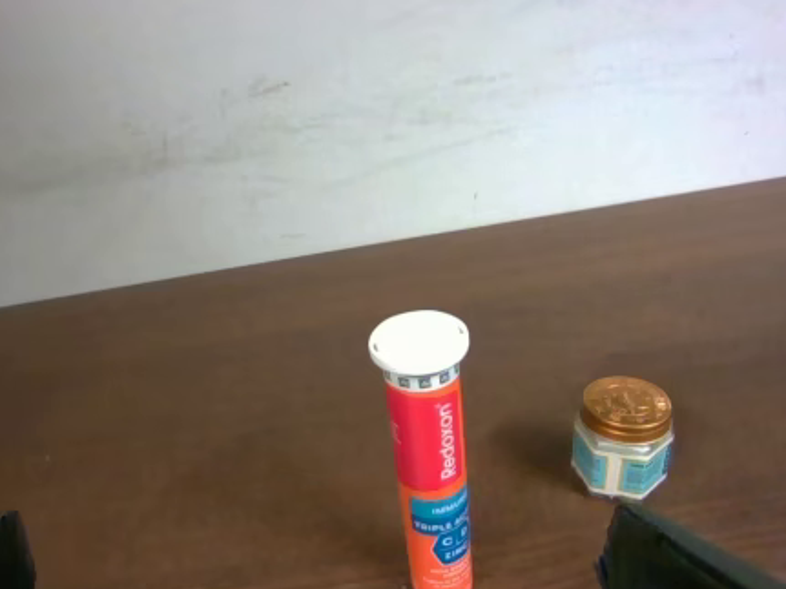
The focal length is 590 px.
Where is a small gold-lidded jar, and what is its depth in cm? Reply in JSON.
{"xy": [622, 427], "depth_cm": 27.1}
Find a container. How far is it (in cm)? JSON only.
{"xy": [420, 340], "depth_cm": 20.0}
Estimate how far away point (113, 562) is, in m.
0.318
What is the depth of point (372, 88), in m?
0.557
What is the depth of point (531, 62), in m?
0.546
